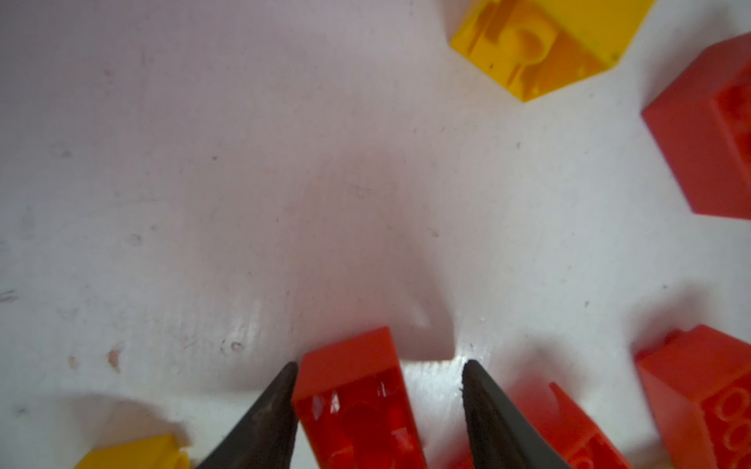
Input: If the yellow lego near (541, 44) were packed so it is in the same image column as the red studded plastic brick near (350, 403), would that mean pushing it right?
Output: no
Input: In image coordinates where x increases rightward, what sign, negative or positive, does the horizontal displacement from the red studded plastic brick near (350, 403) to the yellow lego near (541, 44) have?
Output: positive
